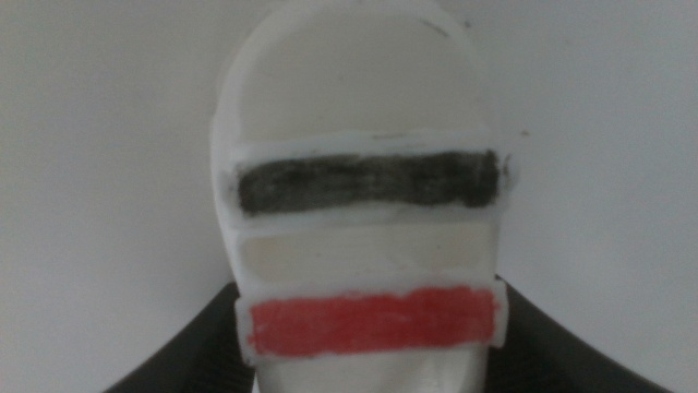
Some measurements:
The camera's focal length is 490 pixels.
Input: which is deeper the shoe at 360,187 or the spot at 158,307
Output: the spot at 158,307
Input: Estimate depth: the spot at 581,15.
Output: 10.2 cm
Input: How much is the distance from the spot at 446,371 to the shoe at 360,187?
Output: 3.7 cm
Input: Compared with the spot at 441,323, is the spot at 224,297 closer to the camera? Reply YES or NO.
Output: NO
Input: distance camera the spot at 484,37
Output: 10.2 cm
